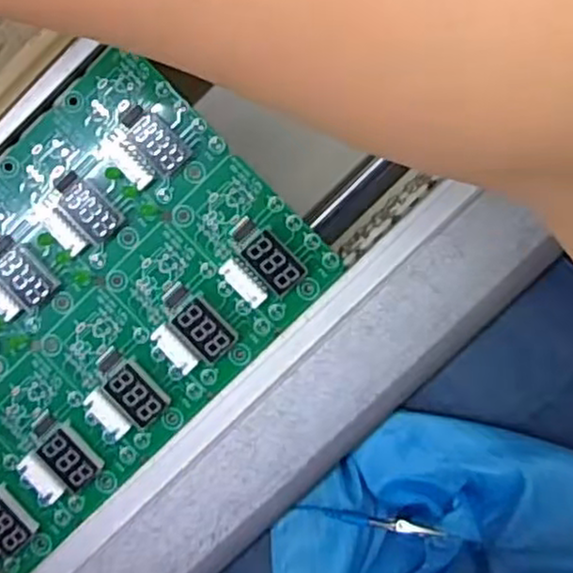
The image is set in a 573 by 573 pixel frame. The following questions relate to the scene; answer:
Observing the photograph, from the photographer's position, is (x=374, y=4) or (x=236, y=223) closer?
(x=374, y=4)

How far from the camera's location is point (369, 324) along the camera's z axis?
0.267m

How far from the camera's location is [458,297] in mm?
266

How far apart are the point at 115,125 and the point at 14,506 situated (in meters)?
0.156

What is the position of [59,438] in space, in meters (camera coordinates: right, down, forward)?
(-0.089, 0.058, 0.278)

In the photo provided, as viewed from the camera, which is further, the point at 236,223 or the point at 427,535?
the point at 427,535

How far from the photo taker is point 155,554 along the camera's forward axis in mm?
281

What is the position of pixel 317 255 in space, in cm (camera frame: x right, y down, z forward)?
(1.1, -1.3, 27.4)

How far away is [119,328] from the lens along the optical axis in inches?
10.96

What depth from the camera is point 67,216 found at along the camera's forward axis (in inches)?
10.48

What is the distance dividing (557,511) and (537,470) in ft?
0.072

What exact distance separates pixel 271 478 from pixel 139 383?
0.199 feet

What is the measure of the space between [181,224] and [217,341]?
46mm

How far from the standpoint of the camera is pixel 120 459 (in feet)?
0.939

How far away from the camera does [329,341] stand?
0.268 m

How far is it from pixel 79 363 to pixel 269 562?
0.761ft

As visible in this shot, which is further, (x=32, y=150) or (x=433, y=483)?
(x=433, y=483)

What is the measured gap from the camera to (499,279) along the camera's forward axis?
266mm

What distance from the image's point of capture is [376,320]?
0.266m

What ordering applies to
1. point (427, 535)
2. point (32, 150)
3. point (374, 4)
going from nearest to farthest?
point (374, 4) → point (32, 150) → point (427, 535)

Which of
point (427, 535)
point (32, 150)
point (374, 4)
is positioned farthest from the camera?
point (427, 535)

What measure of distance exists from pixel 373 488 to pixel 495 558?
0.330ft

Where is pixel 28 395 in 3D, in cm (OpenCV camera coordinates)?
(-10.4, 4.2, 28.2)
